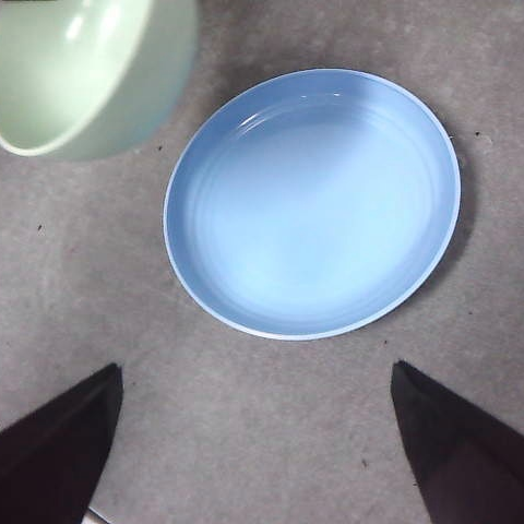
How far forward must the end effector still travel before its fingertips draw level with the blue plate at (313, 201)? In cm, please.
23.8 cm.
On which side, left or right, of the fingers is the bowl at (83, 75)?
Left.
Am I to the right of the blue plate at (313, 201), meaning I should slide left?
No.
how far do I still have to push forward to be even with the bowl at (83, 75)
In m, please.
0.249 m.
